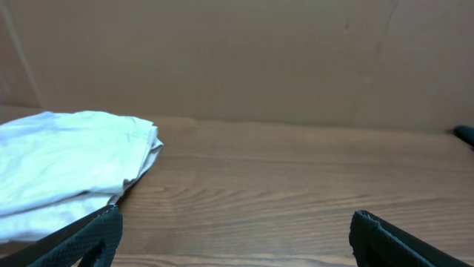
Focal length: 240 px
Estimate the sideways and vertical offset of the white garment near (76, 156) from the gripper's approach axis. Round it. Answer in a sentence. Go 26 cm to the left and 13 cm down.
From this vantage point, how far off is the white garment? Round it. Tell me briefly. Estimated at 39 cm.
